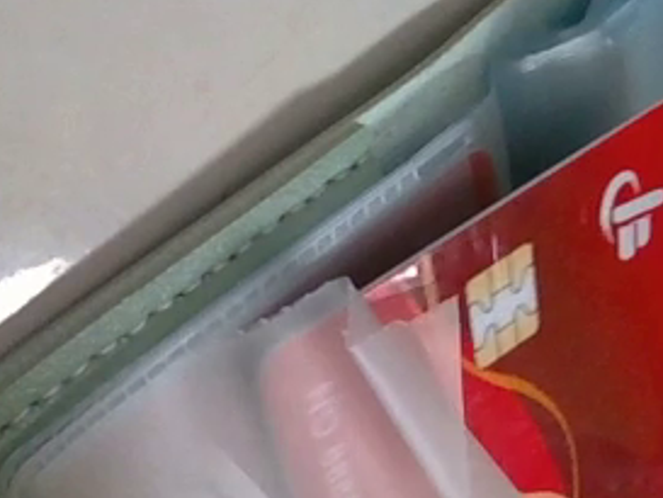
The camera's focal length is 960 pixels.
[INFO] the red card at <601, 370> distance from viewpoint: 11.0 centimetres
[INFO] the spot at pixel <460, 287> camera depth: 9.0 centimetres
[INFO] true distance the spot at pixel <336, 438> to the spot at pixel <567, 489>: 3.7 centimetres
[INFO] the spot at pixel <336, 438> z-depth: 9.0 centimetres
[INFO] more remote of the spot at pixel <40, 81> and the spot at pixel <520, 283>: The spot at pixel <520, 283>
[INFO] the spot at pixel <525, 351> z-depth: 9.9 centimetres
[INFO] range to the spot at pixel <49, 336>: 7.2 centimetres
